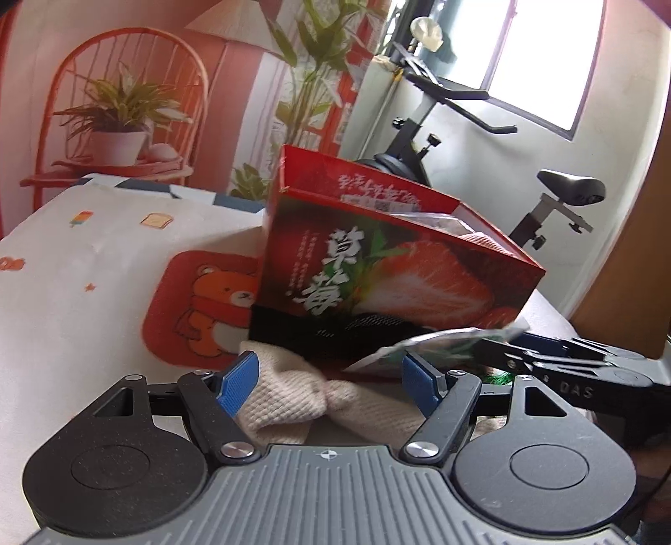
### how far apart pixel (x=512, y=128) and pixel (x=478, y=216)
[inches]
Approx. 34.2 in

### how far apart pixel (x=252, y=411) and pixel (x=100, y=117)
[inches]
Approx. 28.4 in

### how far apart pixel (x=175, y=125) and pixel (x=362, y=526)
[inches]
Approx. 32.7 in

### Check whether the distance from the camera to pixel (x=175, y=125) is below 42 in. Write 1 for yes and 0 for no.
1

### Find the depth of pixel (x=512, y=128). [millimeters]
Approx. 962 mm

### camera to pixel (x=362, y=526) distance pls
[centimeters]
Approx. 4.0 cm

